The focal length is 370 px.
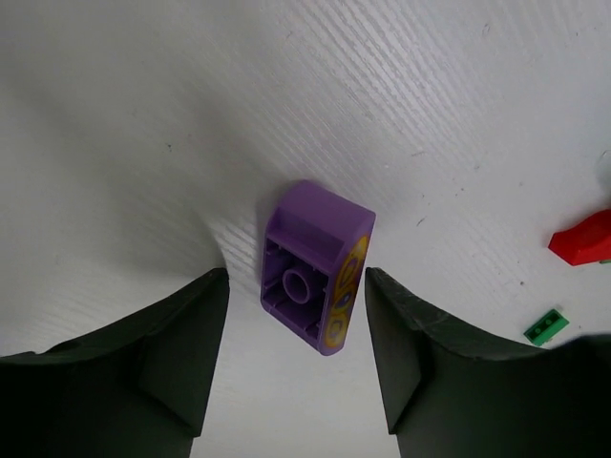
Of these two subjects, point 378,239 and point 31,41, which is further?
point 378,239

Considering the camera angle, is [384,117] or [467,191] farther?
[467,191]

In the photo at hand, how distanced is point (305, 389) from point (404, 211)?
0.116 meters

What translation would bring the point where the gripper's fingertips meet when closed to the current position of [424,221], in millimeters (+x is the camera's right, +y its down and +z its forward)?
(56, -22, 10)

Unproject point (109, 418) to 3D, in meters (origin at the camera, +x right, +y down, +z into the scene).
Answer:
(-0.034, 0.031, 0.063)

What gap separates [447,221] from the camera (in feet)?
0.535

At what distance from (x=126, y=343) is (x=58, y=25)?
8.3cm

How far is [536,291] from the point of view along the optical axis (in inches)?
8.15

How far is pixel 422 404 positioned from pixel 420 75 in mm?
102

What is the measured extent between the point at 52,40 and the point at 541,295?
24.5cm

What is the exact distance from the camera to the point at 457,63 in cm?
12.5

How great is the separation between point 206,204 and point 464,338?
93mm

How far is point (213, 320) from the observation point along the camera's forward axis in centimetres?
12.3

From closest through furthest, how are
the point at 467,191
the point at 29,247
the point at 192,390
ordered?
the point at 192,390 < the point at 29,247 < the point at 467,191

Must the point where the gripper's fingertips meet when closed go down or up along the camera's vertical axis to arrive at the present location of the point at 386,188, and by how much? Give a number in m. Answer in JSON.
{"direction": "up", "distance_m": 0.034}

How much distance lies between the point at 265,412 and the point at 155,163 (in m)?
0.154

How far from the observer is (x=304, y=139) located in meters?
0.127

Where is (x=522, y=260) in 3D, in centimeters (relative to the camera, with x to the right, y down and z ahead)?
(11.0, 1.4, 19.0)

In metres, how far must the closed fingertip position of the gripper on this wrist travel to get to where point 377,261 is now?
0.040

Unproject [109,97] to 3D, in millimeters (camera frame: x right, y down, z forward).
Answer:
(-57, -39, 106)

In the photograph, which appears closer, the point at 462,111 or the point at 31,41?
the point at 31,41

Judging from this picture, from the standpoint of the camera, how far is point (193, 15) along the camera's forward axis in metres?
0.100

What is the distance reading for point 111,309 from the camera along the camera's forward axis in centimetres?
14.6

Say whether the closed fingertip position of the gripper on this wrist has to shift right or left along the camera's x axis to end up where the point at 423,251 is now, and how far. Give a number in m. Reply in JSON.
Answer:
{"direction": "right", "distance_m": 0.058}

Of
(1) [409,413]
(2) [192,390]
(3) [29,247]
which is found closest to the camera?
(1) [409,413]

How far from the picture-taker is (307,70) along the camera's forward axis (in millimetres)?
115

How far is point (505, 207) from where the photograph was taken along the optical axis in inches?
6.56
